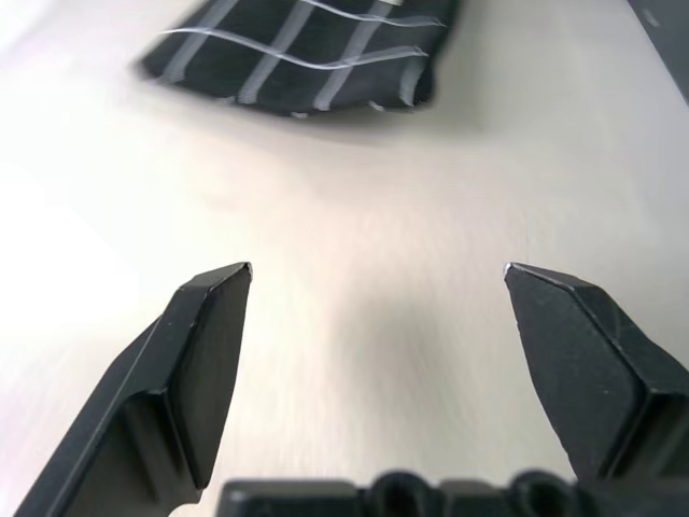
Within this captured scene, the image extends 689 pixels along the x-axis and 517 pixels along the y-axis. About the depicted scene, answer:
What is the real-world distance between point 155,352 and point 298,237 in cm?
9.6

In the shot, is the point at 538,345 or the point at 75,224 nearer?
the point at 538,345

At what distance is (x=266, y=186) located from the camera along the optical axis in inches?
6.55

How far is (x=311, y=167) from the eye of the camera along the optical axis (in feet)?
0.574

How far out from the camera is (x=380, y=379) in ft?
0.440

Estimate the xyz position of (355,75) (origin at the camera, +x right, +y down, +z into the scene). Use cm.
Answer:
(0.5, -8.6, 19.5)

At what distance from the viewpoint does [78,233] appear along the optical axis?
0.146 meters

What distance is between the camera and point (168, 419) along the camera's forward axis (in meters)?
0.061

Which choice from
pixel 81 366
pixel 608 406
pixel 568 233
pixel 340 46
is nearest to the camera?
pixel 608 406

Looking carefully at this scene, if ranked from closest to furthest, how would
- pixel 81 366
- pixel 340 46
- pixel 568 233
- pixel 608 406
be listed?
pixel 608 406, pixel 81 366, pixel 568 233, pixel 340 46

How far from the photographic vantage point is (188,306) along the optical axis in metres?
0.072

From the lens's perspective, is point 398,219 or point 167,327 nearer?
point 167,327

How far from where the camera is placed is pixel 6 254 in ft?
0.457

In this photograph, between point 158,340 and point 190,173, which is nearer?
point 158,340

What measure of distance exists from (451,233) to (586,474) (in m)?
0.109

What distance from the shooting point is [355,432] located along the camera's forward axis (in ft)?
0.410

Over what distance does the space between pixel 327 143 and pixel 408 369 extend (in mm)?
101

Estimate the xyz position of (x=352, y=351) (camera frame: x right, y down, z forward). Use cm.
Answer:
(0.2, 3.0, 13.8)

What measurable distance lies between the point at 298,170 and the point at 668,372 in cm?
14.0

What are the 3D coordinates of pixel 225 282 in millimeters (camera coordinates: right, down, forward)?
(-23, 4, 81)

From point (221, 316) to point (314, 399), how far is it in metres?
0.062

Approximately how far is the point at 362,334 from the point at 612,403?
0.084 m

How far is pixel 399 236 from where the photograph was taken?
164mm
